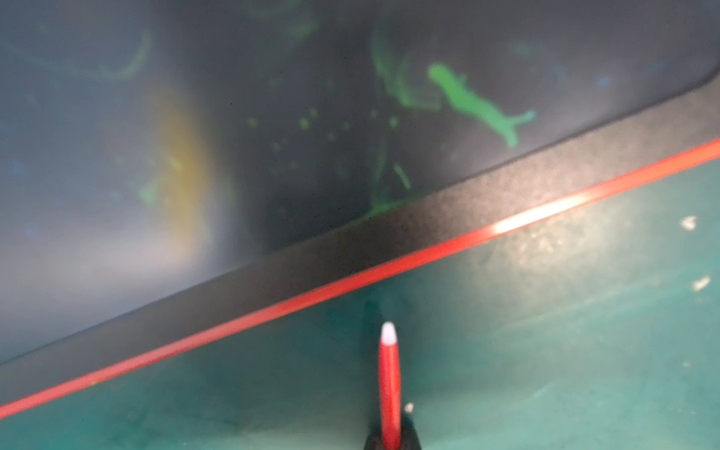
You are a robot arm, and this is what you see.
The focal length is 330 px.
<question>What's the distance to the thin red stylus at x=389, y=379 from the camera position? Measure in mm. No need to be exact. Tell me briefly.</question>
<answer>It's 76mm away.</answer>
<question>the depth at the red-framed writing tablet at x=382, y=236? Measure in mm. No need to be exact. Tell me briefly.</question>
<answer>Depth: 62mm.</answer>
<question>Which of the surface at x=711, y=16 and the surface at x=648, y=293 is at the front, depth-wise? Tell me briefly.</question>
<answer>The surface at x=711, y=16 is in front.</answer>
<question>Taking 40mm as the threshold, is the surface at x=417, y=101 beyond it from the camera? (yes/no)</question>
<answer>Yes</answer>
